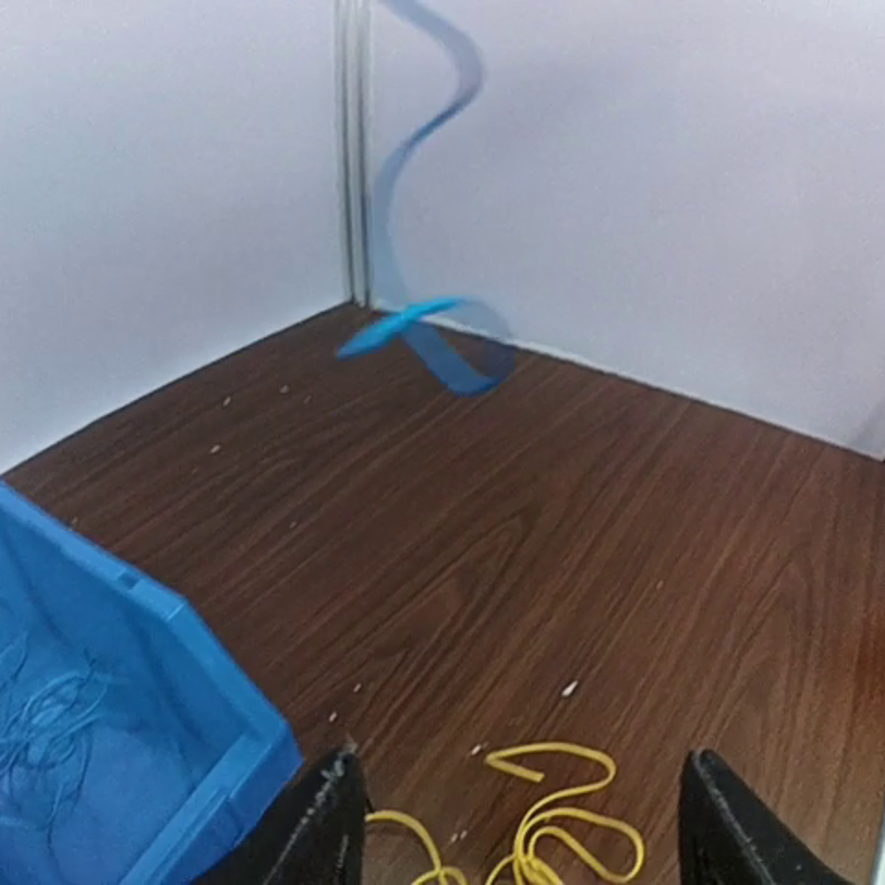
left or right for the blue bin located at 96,745 Answer: Left.
Approach-axis distance from fingertips to the blue bin located at 96,745, please. Use meters. Answer: About 0.102 m.
How far is the blue bin located at 96,745 from the tool's pointing line, up or down, in the wrist camera image in meters? Answer: 0.152 m down.
